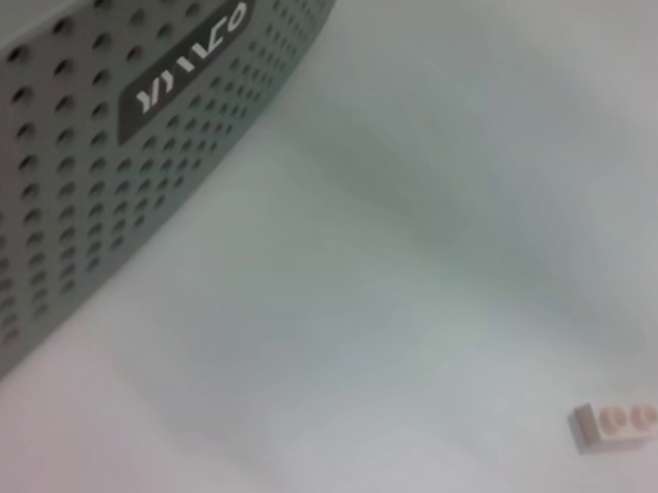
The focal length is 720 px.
> How far back from the lens is pixel (194, 188)?
(1) 83.9cm (2) 47.2cm (3) 26.5cm
3
> Compute the norm of the vector from pixel (73, 488) to pixel (354, 475).
(1) 1.9cm (2) 4.2cm (3) 9.2cm
3
> I want to know how far pixel (194, 188) is from pixel (470, 470).
(1) 14.5cm (2) 6.8cm
1
> How much more distant than pixel (470, 470) is pixel (389, 178)?
(1) 2.6cm (2) 5.6cm
2
> Can you see whether pixel (354, 475) or pixel (604, 450) is farther from the camera?
(1) pixel (604, 450) (2) pixel (354, 475)
1
